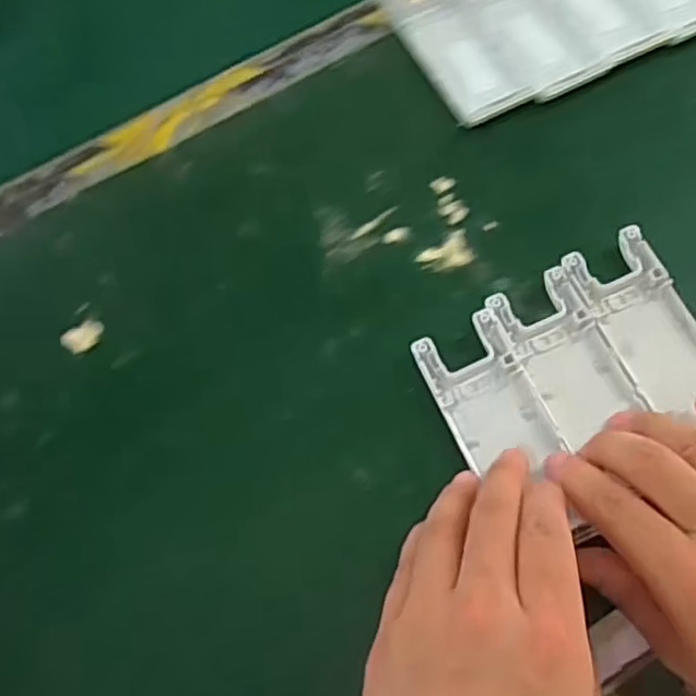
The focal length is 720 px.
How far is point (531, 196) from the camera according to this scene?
0.342 meters

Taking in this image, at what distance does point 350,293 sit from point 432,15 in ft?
0.539

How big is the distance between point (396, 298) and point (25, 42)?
0.342 meters

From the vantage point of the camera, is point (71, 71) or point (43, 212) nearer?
point (43, 212)

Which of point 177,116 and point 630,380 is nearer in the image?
point 630,380

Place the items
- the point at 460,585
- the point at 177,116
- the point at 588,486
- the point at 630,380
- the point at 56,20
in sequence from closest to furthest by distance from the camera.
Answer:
1. the point at 460,585
2. the point at 588,486
3. the point at 630,380
4. the point at 177,116
5. the point at 56,20

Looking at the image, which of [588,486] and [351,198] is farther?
[351,198]

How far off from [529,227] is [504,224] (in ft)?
0.040

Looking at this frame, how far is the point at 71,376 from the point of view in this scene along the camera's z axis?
0.337 m

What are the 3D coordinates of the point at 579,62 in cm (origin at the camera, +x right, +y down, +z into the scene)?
(12.0, -14.4, 36.1)

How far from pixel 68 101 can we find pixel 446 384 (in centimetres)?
38.0

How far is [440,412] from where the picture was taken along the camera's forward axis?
0.990ft

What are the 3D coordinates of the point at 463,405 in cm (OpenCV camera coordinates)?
(5.1, 2.5, 30.2)

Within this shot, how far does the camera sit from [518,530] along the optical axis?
231 millimetres

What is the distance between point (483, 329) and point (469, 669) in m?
0.148

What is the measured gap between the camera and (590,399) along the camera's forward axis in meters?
0.295

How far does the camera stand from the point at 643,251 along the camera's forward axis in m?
0.309

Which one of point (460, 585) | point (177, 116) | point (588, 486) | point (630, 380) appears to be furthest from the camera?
point (177, 116)

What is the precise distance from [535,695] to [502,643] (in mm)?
17

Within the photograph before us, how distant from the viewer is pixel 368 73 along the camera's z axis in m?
0.382

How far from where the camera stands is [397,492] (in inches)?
11.42

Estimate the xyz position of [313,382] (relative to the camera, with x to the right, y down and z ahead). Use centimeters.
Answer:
(-1.3, 1.6, 31.9)

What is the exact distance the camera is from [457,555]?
0.777 ft
